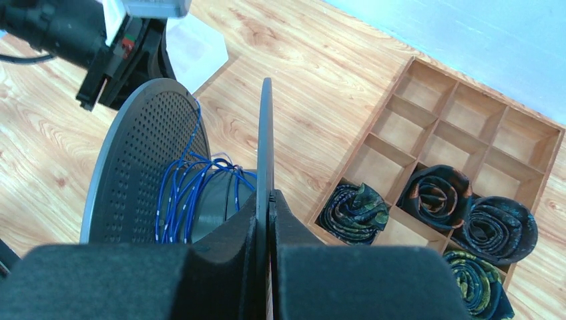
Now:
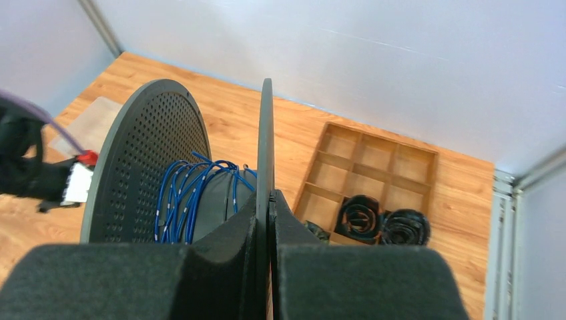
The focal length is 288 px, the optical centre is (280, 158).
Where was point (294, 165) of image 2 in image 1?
[354, 106]
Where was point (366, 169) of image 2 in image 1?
[453, 131]
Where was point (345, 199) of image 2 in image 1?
[418, 165]
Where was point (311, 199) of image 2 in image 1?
[368, 155]
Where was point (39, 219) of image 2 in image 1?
[33, 111]
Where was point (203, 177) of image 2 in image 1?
moved
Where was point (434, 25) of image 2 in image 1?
out of view
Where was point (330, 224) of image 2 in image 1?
[388, 193]
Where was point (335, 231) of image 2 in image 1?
[397, 204]
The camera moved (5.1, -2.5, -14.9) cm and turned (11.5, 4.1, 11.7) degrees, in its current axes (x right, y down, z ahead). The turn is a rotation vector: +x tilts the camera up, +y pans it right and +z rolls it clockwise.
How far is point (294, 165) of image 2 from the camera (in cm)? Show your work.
Match in image 1: (354, 106)
Lens distortion: small
With the camera's turn undone = (354, 106) rotated by (-11.5, -4.1, -11.7) degrees = (325, 153)
Shift in x = 325 - 294 = 31 px
Pixels from centre = 325 - 280 = 45 px
Depth = (focal length · move right - pixels from centre · move ahead) / shift = (288 · 5.1 - 45 · (-14.9)) / 31 = (1468.8 - (-670.5)) / 31 = 2139.3 / 31 = 69.0 cm
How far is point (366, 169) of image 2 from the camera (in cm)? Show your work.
Match in image 1: (453, 131)
Lens distortion: small
With the camera's turn undone = (453, 131) rotated by (-11.5, -4.1, -11.7) degrees = (422, 158)
Shift in x = 422 - 366 = 56 px
Pixels from centre = 422 - 280 = 142 px
Depth = (focal length · move right - pixels from centre · move ahead) / shift = (288 · 5.1 - 142 · (-14.9)) / 56 = (1468.8 - (-2115.8)) / 56 = 3584.6 / 56 = 64.0 cm
